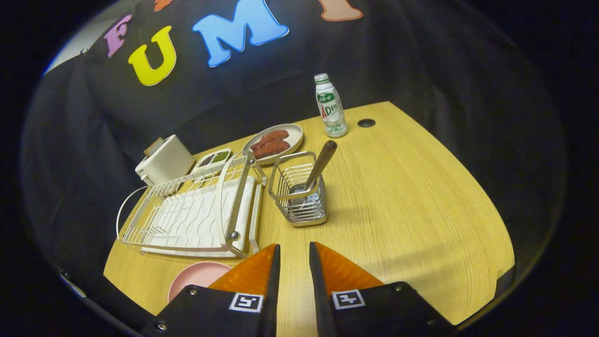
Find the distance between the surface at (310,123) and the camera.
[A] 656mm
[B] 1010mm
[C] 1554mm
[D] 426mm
[A]

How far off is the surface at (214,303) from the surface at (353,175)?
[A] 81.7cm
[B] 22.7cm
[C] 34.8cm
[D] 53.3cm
[C]

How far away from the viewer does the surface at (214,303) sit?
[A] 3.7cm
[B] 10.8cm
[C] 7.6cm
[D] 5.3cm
[D]

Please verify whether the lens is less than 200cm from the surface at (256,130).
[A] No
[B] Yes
[B]

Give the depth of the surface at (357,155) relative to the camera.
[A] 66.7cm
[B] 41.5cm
[B]

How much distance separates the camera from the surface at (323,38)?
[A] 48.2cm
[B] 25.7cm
[A]

